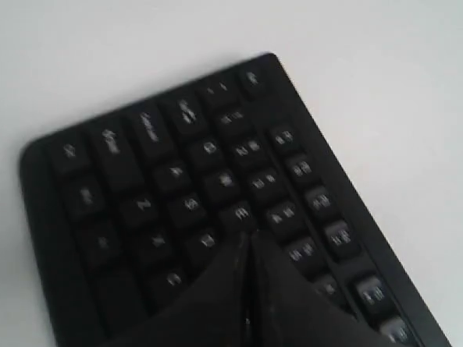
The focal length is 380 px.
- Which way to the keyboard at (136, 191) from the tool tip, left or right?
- left
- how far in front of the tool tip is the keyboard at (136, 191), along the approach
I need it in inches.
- about 2.4 inches
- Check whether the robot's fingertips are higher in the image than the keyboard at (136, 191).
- no
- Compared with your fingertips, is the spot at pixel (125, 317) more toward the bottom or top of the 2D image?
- bottom
